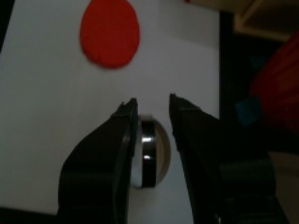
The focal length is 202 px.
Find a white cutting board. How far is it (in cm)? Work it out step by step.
Position in the image: (43, 112)
Opposite edges: (1, 50), (218, 82)
Apparent span = √((218 − 1)² + (82 − 50)²) = 219 px
Actual span ≈ 25.6 cm
Depth = focal length × actual span ÷ apparent span = 202 × 25.6 ÷ 219 = 23.6 cm
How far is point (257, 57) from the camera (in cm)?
25.6
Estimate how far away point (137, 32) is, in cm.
24.1
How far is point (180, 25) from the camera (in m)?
0.26
